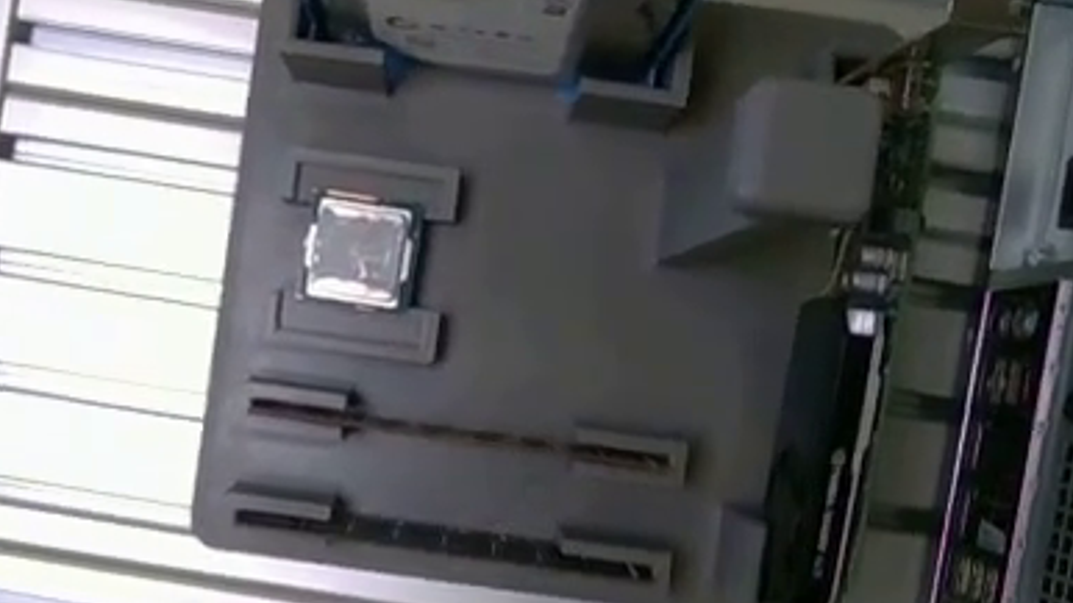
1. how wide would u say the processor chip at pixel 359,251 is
The processor chip at pixel 359,251 is approximately 35 mm in width.
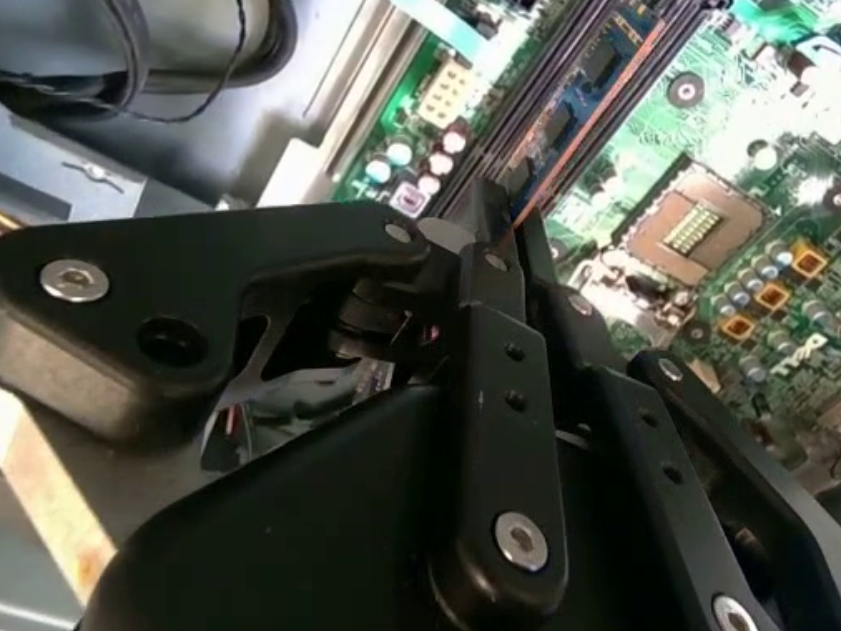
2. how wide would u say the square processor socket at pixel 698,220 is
The square processor socket at pixel 698,220 is approximately 40 mm in width.
